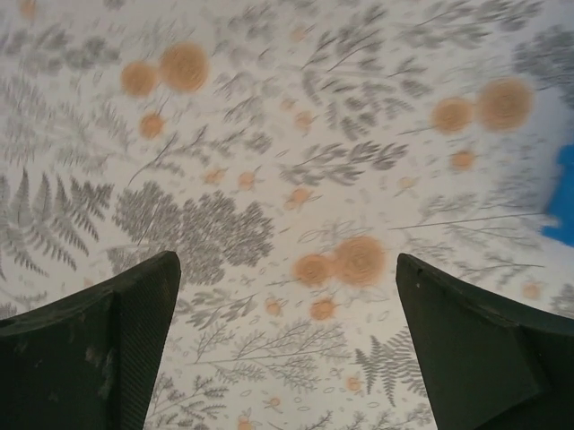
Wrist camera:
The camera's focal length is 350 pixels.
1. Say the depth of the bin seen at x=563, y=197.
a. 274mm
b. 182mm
a
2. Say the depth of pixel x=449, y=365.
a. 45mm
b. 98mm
b
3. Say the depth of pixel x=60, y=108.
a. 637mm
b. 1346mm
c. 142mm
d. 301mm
d
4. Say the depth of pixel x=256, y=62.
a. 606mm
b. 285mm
b
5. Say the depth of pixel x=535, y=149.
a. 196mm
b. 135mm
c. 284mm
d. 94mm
c
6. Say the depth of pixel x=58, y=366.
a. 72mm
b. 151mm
a
